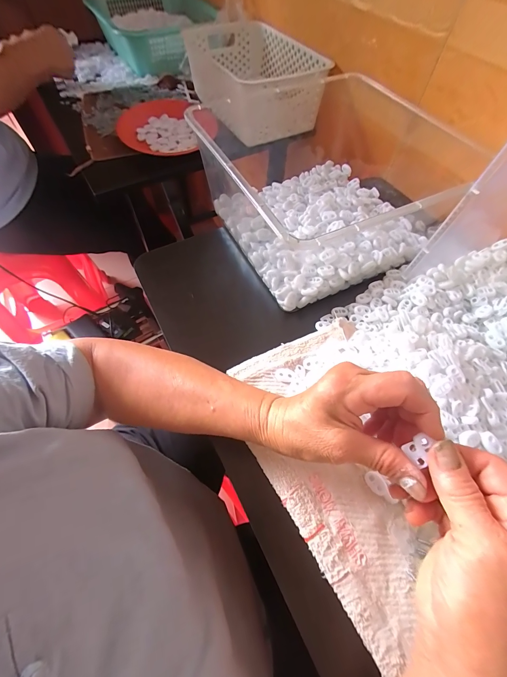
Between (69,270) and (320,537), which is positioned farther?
(69,270)

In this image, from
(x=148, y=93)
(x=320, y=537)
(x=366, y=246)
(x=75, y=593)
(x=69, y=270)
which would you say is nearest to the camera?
(x=75, y=593)

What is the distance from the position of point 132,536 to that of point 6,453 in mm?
106

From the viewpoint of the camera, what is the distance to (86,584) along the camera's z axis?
0.178 m

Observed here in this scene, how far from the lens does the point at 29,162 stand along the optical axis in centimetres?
68.8

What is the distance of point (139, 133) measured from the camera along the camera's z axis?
59.5 centimetres

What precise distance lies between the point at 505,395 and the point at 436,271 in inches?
6.89

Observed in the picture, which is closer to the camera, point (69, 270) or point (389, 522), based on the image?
point (389, 522)

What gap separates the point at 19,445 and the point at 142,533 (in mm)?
111

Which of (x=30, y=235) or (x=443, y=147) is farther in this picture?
(x=30, y=235)

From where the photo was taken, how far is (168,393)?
28.0cm

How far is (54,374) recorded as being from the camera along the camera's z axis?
26.2 cm

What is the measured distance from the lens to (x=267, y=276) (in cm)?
39.6

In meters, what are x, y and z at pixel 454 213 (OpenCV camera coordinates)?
(0.225, -0.140, 0.324)

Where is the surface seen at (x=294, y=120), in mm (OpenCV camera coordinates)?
(94, -506, 670)

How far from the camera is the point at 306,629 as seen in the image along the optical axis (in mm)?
247

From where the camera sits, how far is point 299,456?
22.8 centimetres

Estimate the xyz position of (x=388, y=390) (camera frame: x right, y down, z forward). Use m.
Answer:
(0.089, 0.034, 0.192)

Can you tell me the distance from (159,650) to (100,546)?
7.1 cm

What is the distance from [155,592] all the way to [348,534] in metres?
0.167

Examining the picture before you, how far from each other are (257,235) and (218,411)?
0.289 metres

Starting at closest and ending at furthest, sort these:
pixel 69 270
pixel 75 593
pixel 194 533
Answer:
pixel 75 593, pixel 194 533, pixel 69 270

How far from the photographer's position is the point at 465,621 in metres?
0.151
